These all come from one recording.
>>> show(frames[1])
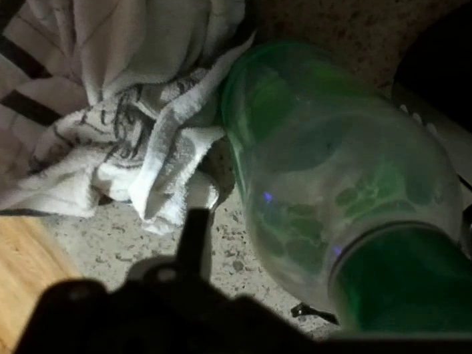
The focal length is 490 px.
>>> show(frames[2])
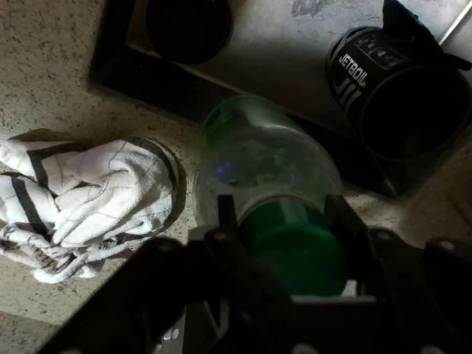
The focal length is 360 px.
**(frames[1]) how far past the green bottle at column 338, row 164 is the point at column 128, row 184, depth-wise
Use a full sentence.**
From the viewpoint, the point at column 128, row 184 is farther than the green bottle at column 338, row 164 by approximately 13cm.

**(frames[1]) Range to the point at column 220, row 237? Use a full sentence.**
The point at column 220, row 237 sits 41cm from the camera.

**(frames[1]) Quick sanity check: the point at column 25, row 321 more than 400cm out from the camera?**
No

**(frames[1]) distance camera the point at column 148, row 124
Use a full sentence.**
The camera sees the point at column 148, row 124 at a depth of 29cm.

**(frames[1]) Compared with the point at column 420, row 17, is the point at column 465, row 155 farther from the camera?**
No

